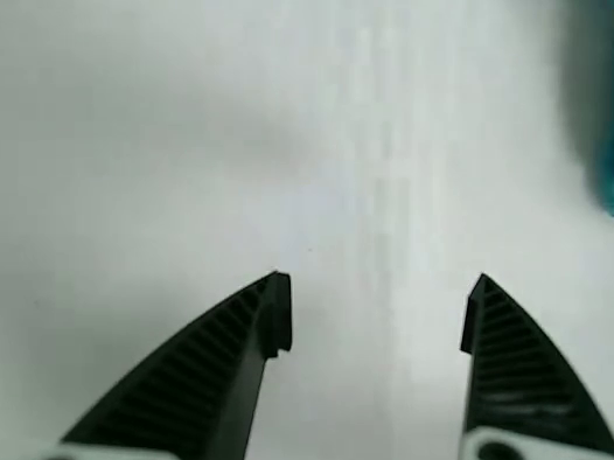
- From the camera's viewpoint, is point [172, 5] closer in than point [485, 249]? True or false?
- True
- Depth estimate for point [493, 336], please. Tell me briefly.
- Depth: 10 centimetres.
- What depth would a depth sensor at the camera report for point [480, 401]? Answer in a sentence.
- I'd say 9 centimetres.
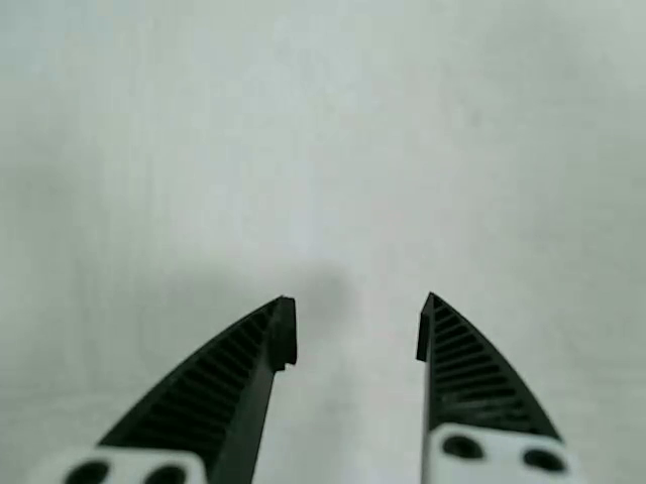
- From the camera's viewpoint, is point [481, 411] closer in than point [199, 224]? True or false?
- True
- Depth estimate for point [353, 28], please. Tell me briefly.
- Depth: 18 centimetres.
- What depth would a depth sensor at the camera report for point [102, 310]? Answer in a sentence.
- I'd say 17 centimetres.
